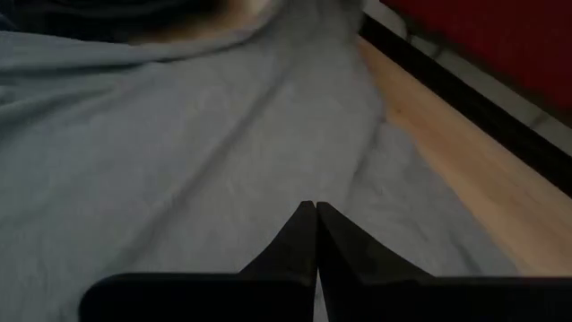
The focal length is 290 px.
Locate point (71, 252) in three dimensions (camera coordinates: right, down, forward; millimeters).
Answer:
(-136, 58, 183)

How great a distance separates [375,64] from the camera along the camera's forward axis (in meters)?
0.353

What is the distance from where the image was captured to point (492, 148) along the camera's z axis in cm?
27.9

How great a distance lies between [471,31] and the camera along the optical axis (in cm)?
30.8

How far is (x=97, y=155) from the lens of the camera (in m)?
0.230

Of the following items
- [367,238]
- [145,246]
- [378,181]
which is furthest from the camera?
[378,181]

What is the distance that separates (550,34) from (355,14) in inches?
8.75

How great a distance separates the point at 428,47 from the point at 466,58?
1.78 inches

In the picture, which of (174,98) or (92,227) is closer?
(92,227)

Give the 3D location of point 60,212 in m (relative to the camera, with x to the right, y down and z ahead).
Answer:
(-0.156, 0.035, 0.199)

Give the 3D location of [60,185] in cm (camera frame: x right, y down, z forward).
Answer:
(-16.6, 1.8, 21.2)

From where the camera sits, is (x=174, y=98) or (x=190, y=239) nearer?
(x=190, y=239)

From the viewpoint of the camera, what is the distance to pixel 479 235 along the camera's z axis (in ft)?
0.709

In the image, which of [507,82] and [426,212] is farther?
[507,82]

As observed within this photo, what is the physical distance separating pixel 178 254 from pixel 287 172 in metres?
0.099

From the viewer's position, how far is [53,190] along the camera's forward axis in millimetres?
209

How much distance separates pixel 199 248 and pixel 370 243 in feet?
0.491

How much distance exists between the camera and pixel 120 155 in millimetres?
232

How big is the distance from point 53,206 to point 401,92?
33.1 centimetres

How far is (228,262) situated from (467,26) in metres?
0.336

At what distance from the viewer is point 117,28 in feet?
1.010

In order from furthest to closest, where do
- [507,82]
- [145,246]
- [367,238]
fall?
[507,82]
[145,246]
[367,238]

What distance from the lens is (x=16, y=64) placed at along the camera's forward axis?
256mm
